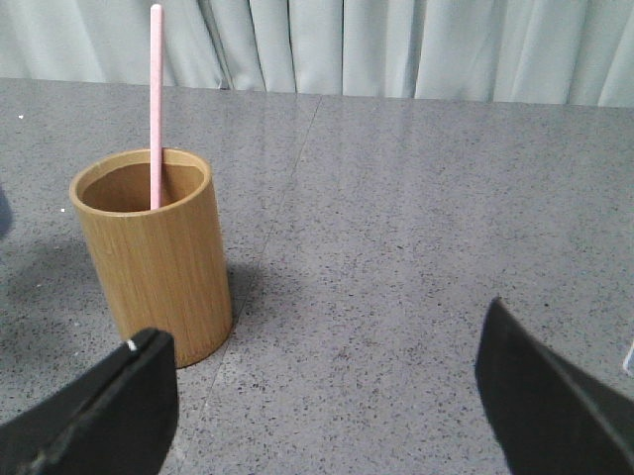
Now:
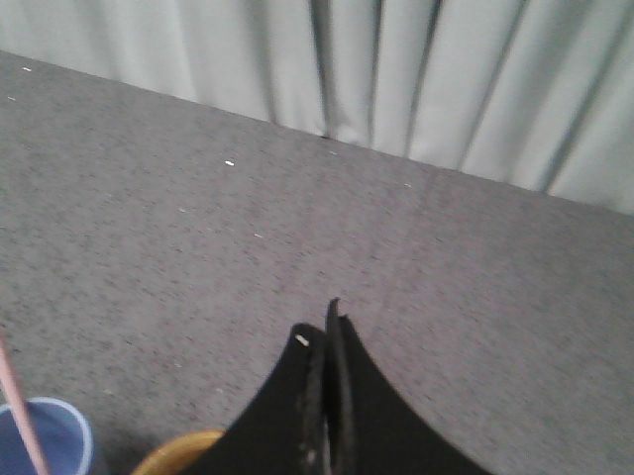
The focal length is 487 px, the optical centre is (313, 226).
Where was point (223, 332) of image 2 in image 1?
hidden
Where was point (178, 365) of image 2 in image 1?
hidden
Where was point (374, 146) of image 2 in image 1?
[268, 87]
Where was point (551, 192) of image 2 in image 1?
[416, 96]
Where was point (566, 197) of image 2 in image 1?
[428, 97]
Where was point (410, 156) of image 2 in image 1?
[299, 90]
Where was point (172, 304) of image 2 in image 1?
hidden
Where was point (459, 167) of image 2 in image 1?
[341, 91]
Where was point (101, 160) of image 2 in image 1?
[21, 124]
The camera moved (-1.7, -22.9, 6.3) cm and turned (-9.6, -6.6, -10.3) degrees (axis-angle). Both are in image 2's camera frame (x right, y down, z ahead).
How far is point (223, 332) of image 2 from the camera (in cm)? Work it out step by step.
Same point in image 1: hidden, so can't triangulate
Depth ≈ 44.5 cm
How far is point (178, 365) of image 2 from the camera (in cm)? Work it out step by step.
Same point in image 1: hidden, so can't triangulate
Depth ≈ 42.0 cm
